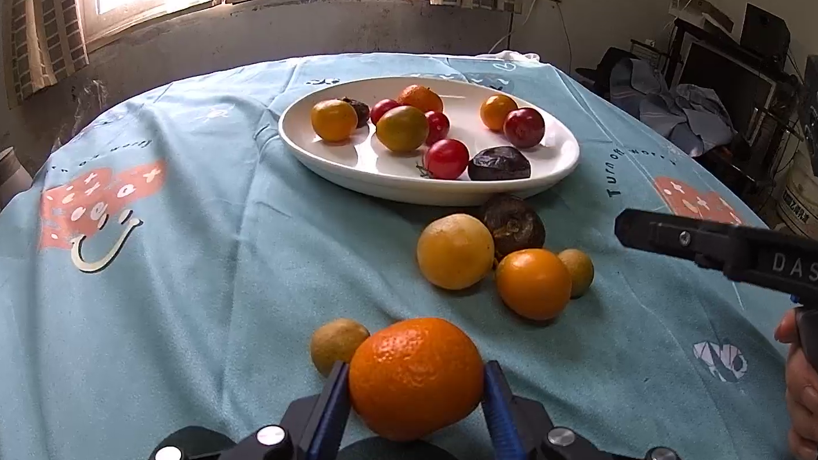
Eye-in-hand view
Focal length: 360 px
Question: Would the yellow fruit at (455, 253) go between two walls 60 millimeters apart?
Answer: Yes.

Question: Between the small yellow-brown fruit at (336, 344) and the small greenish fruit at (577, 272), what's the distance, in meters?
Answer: 0.130 meters

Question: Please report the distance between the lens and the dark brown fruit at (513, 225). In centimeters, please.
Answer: The depth is 19.5 centimeters.

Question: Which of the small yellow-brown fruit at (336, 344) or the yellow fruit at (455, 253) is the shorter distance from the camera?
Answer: Closer: the small yellow-brown fruit

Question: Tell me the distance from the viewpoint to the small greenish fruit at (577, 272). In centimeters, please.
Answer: It's roughly 17.9 centimeters from the lens.

